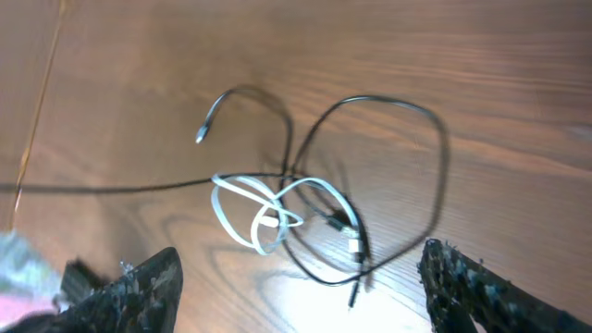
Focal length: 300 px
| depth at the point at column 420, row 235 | 31.6 cm. |
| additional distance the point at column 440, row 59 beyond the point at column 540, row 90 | 4.5 cm. |
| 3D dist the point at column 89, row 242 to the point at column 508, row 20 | 78.2 cm. |
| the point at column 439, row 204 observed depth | 30.9 cm. |
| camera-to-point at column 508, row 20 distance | 29.5 cm. |
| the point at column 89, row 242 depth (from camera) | 62.3 cm. |
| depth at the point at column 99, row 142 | 63.9 cm. |
